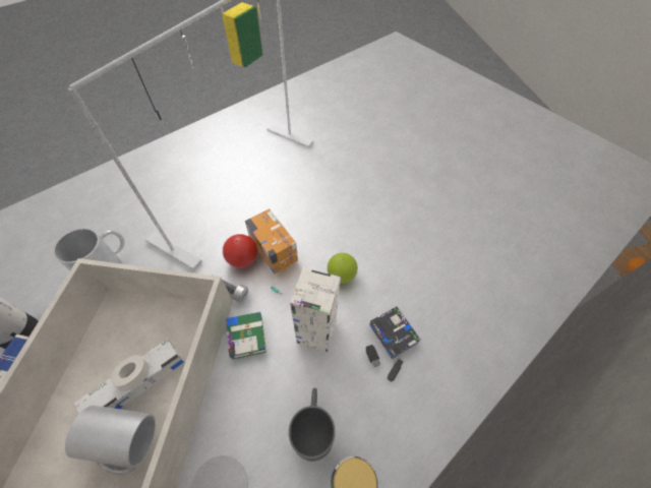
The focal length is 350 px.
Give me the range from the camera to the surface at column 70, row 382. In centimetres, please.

69.7 centimeters from the camera.

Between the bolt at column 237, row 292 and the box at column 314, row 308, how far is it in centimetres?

I get 26.5 centimeters.

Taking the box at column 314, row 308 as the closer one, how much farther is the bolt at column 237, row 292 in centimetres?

19.8 centimeters behind.

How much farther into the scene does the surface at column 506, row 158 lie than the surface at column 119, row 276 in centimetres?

About 34.1 centimeters.

